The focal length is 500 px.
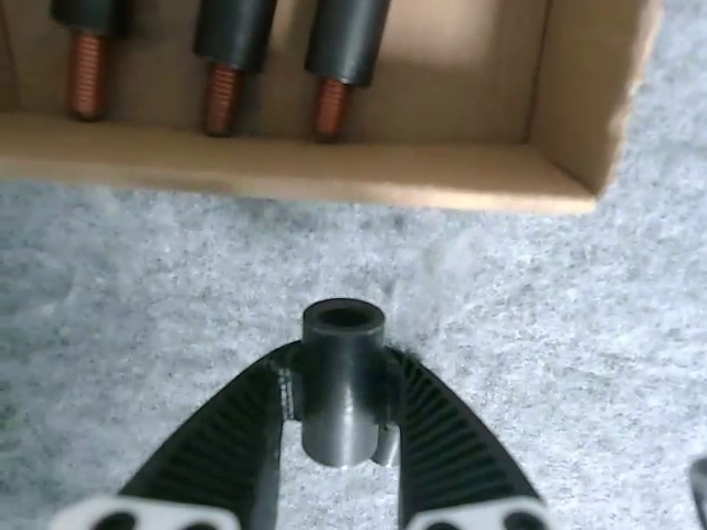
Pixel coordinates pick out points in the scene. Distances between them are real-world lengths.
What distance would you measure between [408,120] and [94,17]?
3.29 inches

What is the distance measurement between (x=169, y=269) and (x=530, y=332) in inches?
4.84

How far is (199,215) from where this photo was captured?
0.157m

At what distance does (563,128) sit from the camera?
121 millimetres

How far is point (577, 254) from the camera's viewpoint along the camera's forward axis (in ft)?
0.523

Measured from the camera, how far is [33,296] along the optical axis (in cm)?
16.8

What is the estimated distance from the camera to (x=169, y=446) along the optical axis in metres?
0.084

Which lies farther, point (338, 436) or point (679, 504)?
point (679, 504)

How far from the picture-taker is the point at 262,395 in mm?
101

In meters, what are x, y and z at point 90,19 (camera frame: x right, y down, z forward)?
(-0.067, -0.060, 0.121)

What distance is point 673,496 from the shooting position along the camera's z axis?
0.197m

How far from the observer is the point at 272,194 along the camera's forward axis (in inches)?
4.00

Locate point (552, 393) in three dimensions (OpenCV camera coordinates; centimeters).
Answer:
(6.7, 4.6, 18.0)

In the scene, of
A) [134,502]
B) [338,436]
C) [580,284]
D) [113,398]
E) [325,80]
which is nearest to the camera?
[134,502]

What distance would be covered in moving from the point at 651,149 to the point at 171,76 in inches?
5.50

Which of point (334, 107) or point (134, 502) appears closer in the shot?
point (134, 502)

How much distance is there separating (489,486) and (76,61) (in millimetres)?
139

